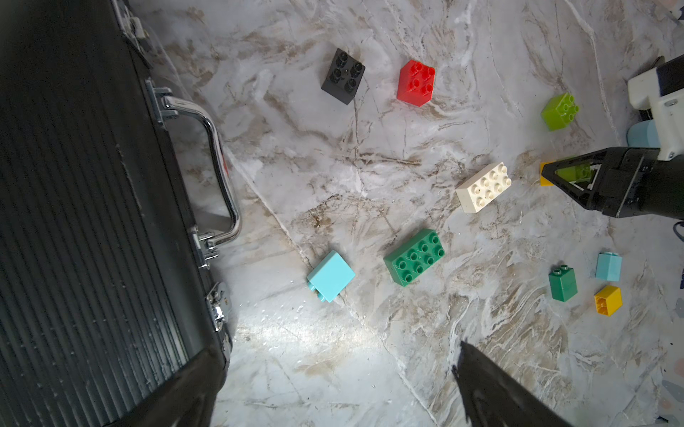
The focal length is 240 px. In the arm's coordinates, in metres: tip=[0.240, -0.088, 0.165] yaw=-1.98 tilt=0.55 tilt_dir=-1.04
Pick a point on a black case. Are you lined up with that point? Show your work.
Black case: at (108, 325)
Going straight down, the gripper lands at: (285, 270)
Gap right in the image ≈ -0.116 m
Gap up in the image ≈ -0.010 m
Image right, in the arm's axes = (cos(yaw), sin(yaw)) = (cos(-1.98), sin(-1.98)) = (-0.398, -0.917)
Image up, in the arm's axes = (-sin(yaw), cos(yaw)) = (0.917, -0.398)
Move = gap right * image right + gap up * image up = -0.116 * (-0.398, -0.917) + (-0.010) * (0.917, -0.398) = (0.037, 0.110) m
New position = tip + move = (0.240, -0.088) + (0.037, 0.110) = (0.277, 0.022) m
Distance to move = sqrt(0.037^2 + 0.110^2) = 0.116 m
Lined up (within 0.02 m)? 0.116 >= 0.02, so no
